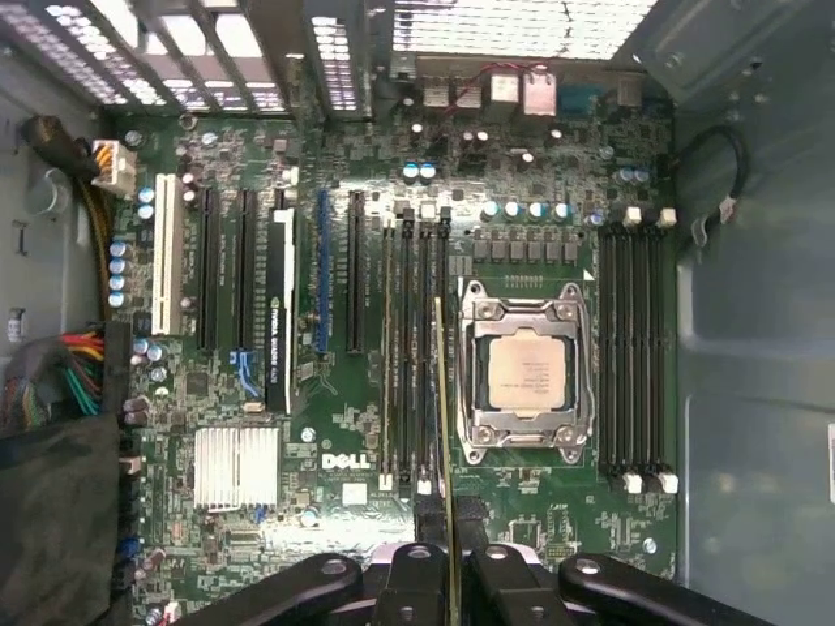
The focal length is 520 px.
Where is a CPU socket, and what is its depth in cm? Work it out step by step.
Pixel: (523, 374)
Opposite edges: (525, 299), (525, 447)
Apparent size = 447 - 299 = 148 px
Physical size ≈ 8.4 cm
Distance from the camera = focal length · physical size / apparent size = 520 · 8.4 / 148 = 29.5 cm
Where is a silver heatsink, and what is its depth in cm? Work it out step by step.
Pixel: (236, 459)
Opposite edges: (195, 468), (278, 468)
Apparent size = 278 - 195 = 83 px
Physical size ≈ 4.4 cm
Distance from the camera = focal length · physical size / apparent size = 520 · 4.4 / 83 = 27.6 cm
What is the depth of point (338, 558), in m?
0.108
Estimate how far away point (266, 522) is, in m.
0.286
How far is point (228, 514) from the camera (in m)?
0.285
